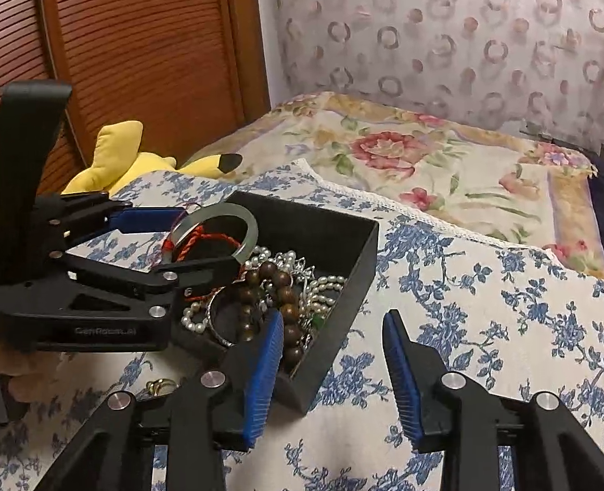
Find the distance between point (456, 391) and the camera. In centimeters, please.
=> About 6.9 cm
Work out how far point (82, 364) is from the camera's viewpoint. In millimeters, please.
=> About 218 mm
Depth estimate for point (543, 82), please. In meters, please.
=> About 1.251 m
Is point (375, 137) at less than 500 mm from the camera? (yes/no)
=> No
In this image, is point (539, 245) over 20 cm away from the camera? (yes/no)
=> Yes
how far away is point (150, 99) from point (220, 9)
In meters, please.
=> About 0.475 m
